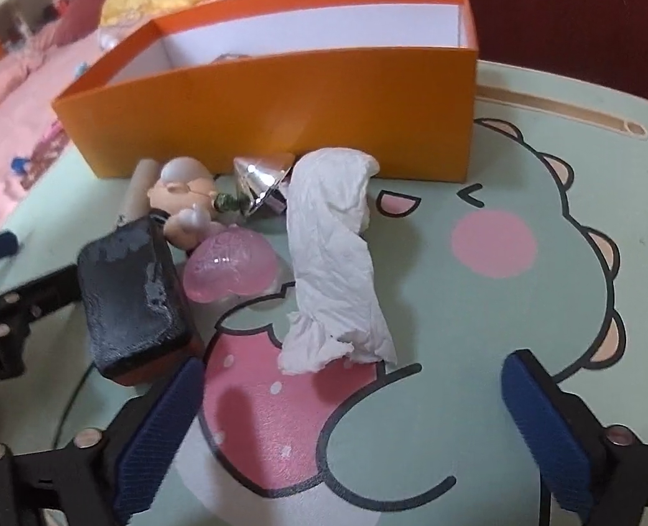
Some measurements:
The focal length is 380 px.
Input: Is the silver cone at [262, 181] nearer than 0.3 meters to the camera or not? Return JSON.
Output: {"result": true}
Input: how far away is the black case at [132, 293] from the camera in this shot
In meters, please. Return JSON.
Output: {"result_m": 0.124}
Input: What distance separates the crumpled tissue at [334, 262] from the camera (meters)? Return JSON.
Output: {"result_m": 0.114}
